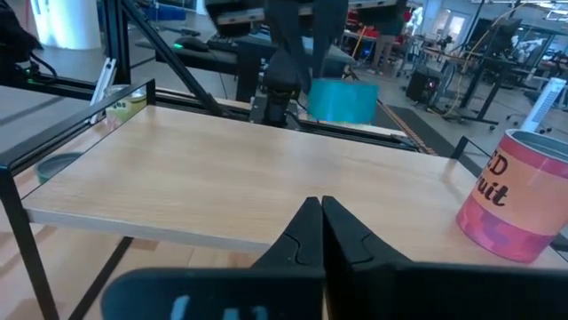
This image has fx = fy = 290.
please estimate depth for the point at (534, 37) I'd say 3.633 m.
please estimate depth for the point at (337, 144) I'd say 0.350 m.
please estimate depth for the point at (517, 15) I'd say 3.610 m.
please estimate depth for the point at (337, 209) I'd say 0.092 m.
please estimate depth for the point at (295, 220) I'd say 0.083 m.
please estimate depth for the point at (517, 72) I'd say 3.778 m.
